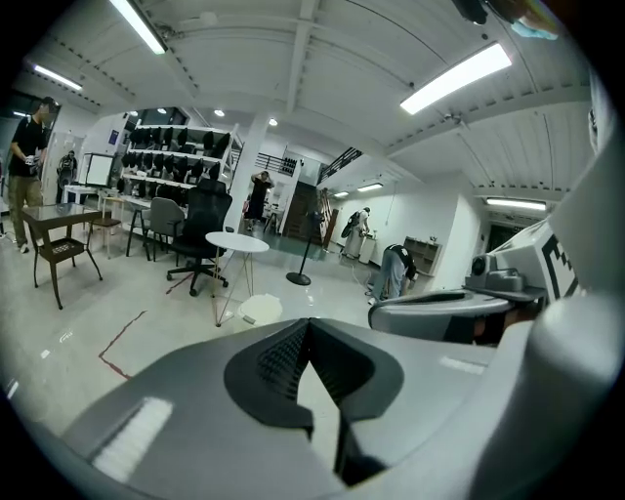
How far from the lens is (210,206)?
147.5cm

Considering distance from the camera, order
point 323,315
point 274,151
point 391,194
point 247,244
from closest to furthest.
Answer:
point 247,244
point 323,315
point 391,194
point 274,151

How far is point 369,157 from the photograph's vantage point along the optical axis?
10.498 ft

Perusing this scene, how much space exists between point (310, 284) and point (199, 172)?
2.283 meters

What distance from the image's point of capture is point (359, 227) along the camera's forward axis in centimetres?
407.8

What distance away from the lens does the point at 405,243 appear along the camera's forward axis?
303.5cm

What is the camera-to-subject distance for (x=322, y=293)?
212.2 cm

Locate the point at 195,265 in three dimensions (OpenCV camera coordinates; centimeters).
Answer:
(-120.8, 18.8, 134.4)

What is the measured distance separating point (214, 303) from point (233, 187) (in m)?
1.765

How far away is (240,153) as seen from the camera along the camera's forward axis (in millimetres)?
2018

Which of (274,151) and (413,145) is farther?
(274,151)

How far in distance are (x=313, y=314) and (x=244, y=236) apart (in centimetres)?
109.3

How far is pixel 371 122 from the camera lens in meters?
1.912

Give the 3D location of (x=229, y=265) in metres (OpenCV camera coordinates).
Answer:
(-1.193, 0.262, 2.035)

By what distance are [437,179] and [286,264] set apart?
12.204 feet

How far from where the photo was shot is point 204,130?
1405mm

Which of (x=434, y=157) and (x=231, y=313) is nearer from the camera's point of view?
(x=231, y=313)

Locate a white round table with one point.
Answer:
(238, 240)
